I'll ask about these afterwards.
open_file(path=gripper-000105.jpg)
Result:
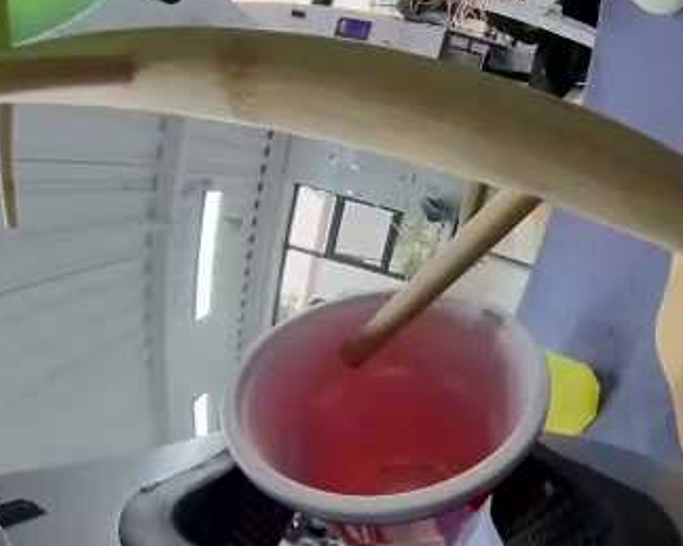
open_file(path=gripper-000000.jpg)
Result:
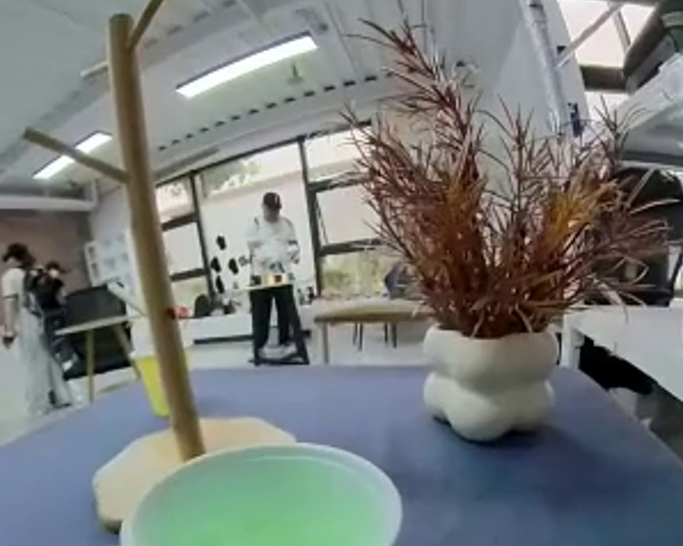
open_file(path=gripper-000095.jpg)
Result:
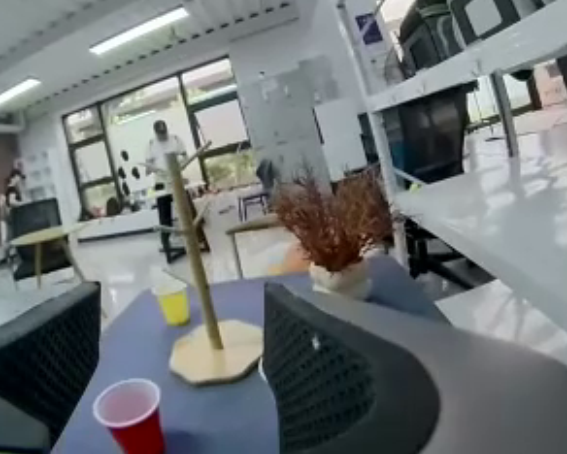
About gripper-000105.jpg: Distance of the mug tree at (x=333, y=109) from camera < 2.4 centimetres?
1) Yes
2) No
2
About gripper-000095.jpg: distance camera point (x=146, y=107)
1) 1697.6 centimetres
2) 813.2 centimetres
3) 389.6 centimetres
3
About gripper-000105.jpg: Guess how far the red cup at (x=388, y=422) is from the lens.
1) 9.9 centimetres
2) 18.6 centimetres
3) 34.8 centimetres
1
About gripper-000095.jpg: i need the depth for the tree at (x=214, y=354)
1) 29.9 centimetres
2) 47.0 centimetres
2
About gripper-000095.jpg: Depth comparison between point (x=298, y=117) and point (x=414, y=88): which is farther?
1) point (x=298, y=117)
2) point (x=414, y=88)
1
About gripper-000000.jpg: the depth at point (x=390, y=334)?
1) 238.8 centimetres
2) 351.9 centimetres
2
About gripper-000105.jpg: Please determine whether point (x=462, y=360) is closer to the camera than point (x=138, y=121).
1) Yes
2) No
1
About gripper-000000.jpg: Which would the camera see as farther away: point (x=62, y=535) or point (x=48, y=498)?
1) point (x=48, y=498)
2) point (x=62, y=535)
1
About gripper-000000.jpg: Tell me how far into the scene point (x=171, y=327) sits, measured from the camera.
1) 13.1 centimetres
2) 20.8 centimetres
2
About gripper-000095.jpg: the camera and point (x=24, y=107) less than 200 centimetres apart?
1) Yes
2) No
2
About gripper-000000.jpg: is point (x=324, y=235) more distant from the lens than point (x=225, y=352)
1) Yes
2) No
1
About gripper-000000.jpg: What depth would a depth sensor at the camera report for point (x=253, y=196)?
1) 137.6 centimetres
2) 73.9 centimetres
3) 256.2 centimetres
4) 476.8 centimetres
4
